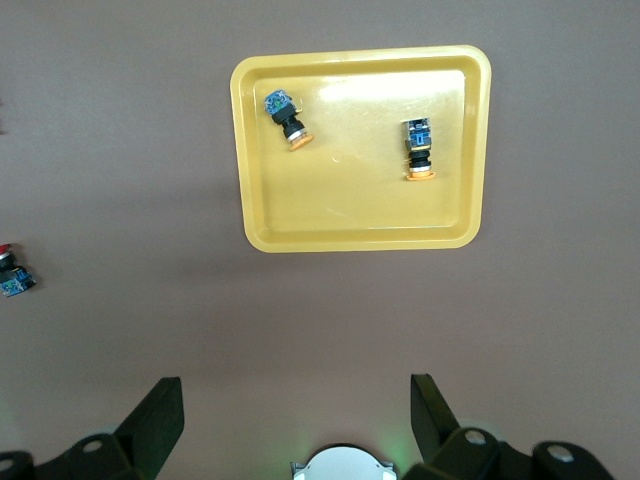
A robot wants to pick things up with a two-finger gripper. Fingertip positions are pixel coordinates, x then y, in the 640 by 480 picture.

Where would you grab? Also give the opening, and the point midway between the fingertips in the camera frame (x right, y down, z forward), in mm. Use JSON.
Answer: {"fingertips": [[399, 152], [435, 146]], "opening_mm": 49, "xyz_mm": [129, -125, 526]}

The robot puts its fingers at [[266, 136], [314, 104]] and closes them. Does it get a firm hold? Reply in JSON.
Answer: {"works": true}

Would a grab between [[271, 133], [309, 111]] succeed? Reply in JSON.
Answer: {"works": true}

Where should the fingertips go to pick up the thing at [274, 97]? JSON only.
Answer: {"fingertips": [[272, 129], [306, 108]]}

